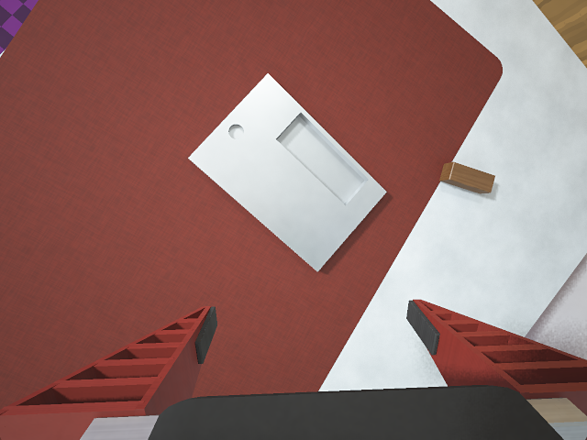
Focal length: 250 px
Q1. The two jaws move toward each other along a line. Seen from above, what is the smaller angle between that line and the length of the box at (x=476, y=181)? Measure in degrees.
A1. 16

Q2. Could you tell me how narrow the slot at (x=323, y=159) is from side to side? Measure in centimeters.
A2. 4

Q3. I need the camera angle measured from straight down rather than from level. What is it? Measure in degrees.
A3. 9

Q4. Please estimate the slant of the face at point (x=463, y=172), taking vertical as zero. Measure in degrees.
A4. 90

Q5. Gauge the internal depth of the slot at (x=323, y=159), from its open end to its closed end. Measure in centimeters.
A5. 1

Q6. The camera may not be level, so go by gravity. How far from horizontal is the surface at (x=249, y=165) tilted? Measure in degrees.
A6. 0

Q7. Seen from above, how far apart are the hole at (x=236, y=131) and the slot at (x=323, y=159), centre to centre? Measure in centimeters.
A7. 9

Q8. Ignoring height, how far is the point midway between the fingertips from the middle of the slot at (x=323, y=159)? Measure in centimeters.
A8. 11

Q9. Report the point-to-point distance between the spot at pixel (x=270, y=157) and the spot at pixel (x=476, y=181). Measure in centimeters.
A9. 24

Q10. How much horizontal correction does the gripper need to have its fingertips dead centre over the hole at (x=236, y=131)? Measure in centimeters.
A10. 13

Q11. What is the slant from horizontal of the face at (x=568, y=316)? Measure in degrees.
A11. 90

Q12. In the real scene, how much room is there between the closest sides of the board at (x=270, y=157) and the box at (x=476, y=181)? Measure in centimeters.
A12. 7

